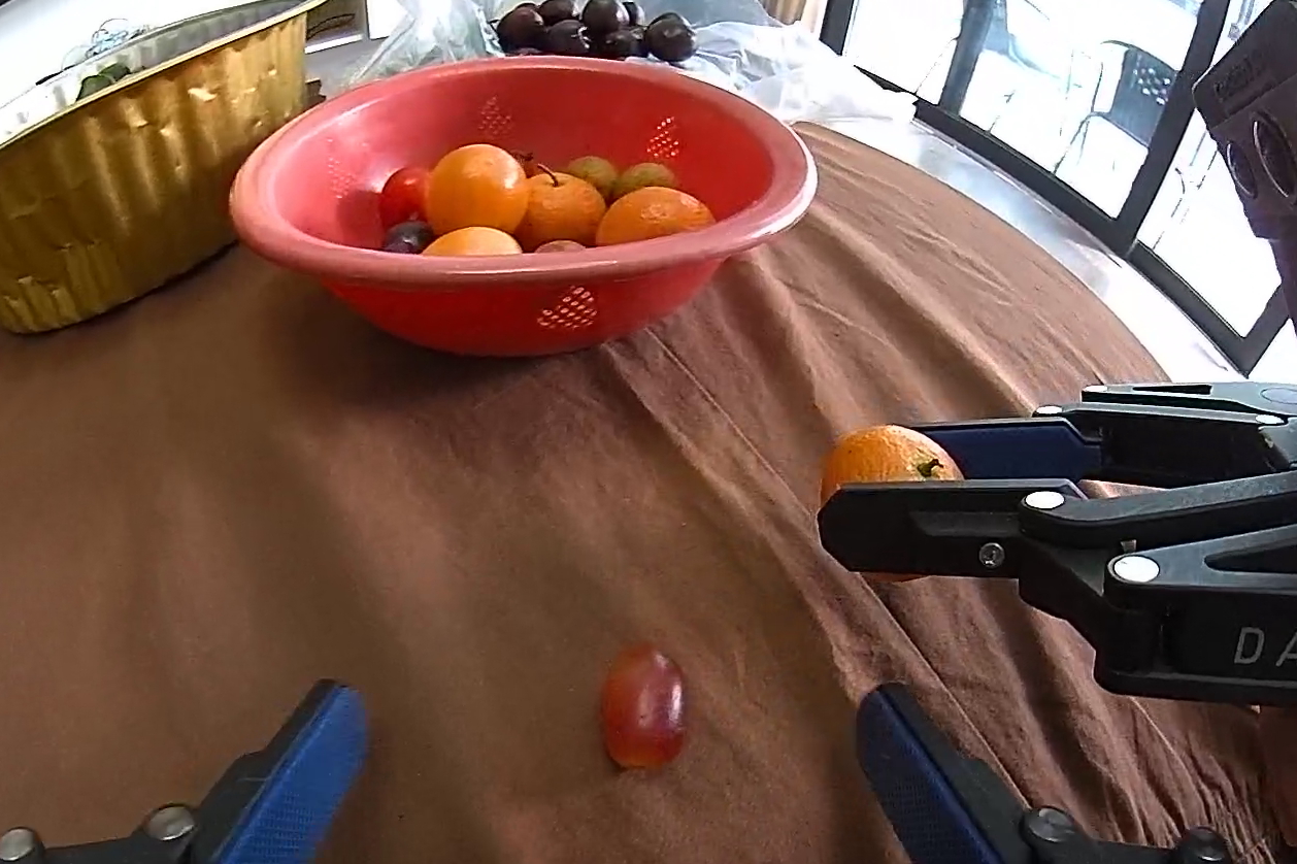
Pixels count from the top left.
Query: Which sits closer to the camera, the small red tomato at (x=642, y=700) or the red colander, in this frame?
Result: Of the small red tomato at (x=642, y=700) and the red colander, the one in front from the camera's view is the small red tomato.
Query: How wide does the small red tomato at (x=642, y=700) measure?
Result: The small red tomato at (x=642, y=700) is approximately 1.7 centimetres in width.
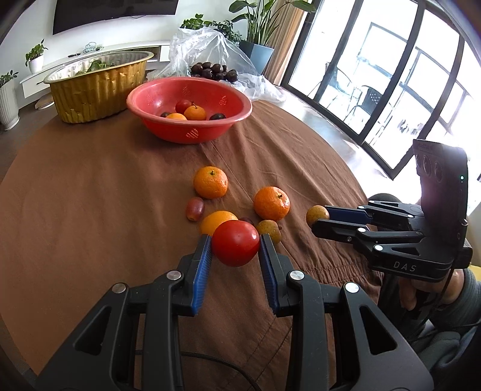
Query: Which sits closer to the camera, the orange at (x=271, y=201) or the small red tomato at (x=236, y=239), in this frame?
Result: Of the orange at (x=271, y=201) and the small red tomato at (x=236, y=239), the one in front from the camera's view is the small red tomato.
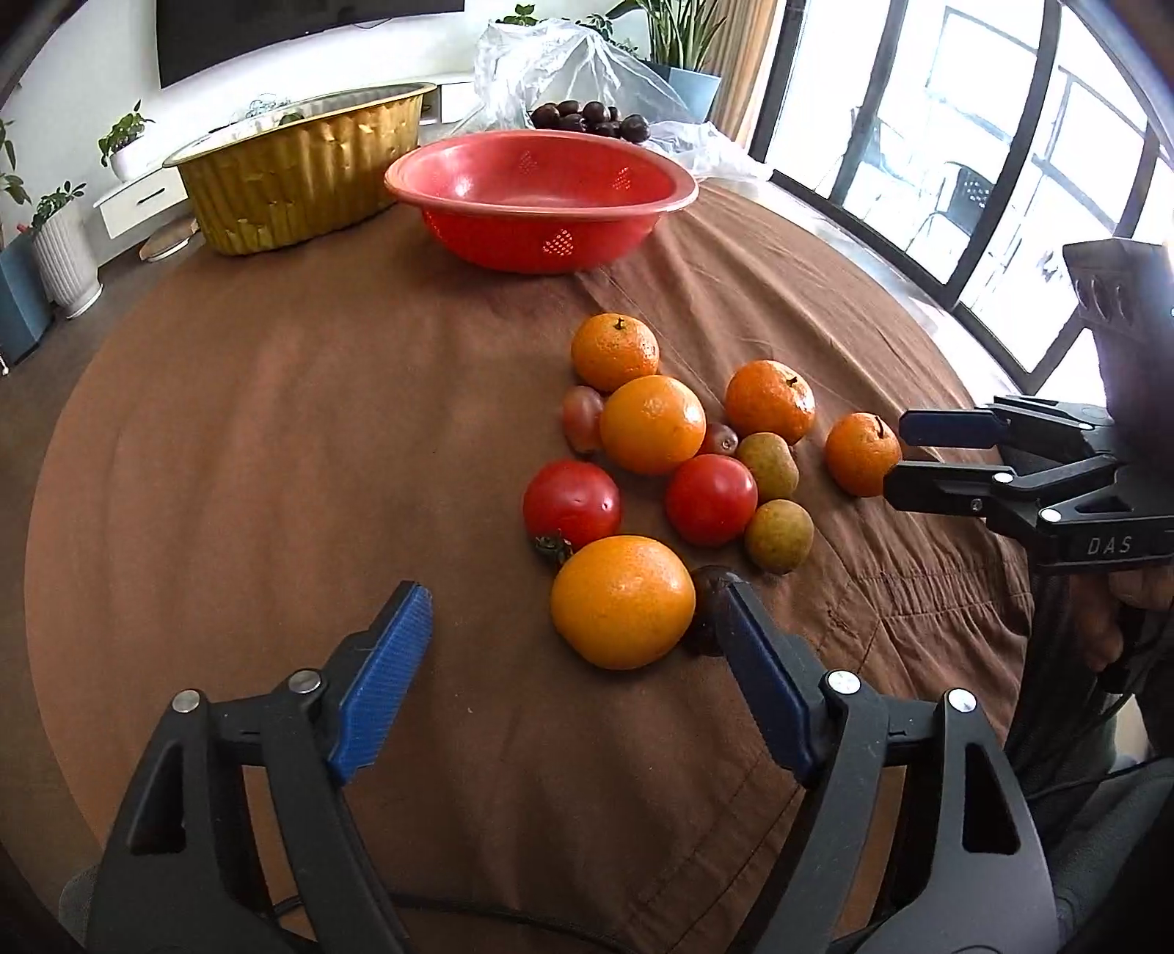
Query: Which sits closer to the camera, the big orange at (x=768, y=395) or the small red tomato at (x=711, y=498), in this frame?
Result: Of the big orange at (x=768, y=395) and the small red tomato at (x=711, y=498), the one in front from the camera's view is the small red tomato.
